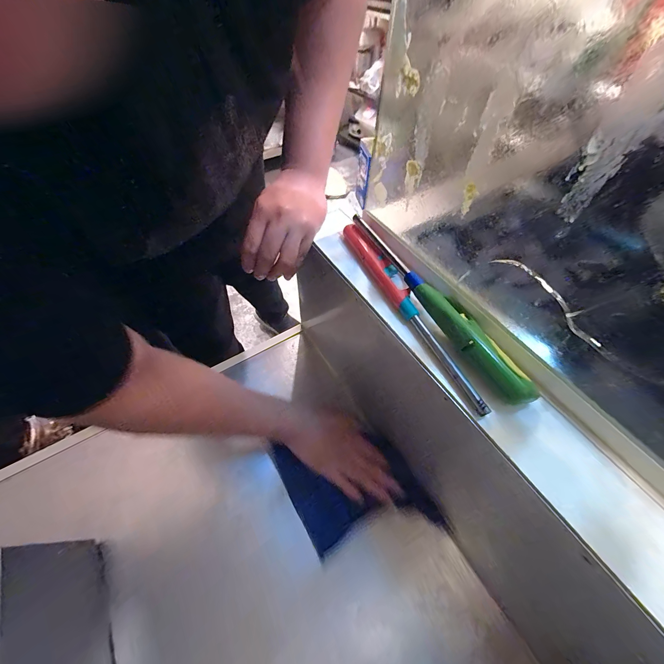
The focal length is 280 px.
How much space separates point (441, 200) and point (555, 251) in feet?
0.36

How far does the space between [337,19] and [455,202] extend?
263mm

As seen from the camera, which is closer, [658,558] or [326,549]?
[658,558]

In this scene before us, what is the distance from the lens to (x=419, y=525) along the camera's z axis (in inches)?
15.95

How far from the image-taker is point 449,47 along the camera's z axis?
0.672 feet

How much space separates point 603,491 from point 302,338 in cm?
47.2

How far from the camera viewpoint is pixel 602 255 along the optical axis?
181mm

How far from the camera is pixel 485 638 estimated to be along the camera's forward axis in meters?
0.34

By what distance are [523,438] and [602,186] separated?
0.617 ft

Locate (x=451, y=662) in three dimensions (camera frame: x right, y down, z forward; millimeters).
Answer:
(142, 392, 331)

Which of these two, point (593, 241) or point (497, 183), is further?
point (497, 183)

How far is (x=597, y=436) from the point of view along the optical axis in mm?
232

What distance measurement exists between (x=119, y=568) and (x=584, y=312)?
607 mm

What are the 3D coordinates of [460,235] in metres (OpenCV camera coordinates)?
(0.123, -0.092, 0.266)

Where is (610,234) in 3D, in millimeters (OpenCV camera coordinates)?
(172, -61, 173)

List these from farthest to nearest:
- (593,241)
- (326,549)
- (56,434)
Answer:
(56,434), (326,549), (593,241)

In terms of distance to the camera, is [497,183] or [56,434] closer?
[497,183]

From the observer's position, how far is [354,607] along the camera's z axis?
0.36 meters

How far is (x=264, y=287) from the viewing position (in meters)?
1.02

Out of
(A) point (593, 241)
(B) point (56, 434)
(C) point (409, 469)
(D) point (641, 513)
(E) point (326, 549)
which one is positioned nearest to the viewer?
(A) point (593, 241)

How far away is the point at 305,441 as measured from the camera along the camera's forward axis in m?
0.46

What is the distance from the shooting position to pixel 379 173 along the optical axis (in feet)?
1.05

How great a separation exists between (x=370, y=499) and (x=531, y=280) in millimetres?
371
